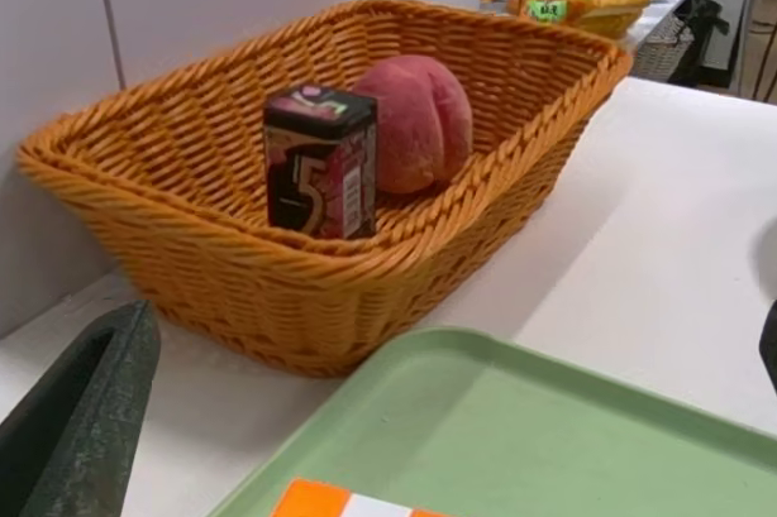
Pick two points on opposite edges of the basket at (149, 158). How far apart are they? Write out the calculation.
Real size ≈ 26.8 cm
Edge pixels: (128, 274), (623, 76)
Apparent size = sqrt((623 - 128)^2 + (274 - 76)^2) = 533 px
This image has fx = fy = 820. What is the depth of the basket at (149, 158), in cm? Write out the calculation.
Depth = focal length * real size / apparent size = 820 * 26.8 / 533 = 41.2 cm
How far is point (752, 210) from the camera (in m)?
0.480
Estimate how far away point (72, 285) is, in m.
0.418
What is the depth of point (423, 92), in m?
0.424
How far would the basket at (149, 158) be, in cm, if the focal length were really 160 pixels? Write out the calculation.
Depth = focal length * real size / apparent size = 160 * 26.8 / 533 = 8.0 cm
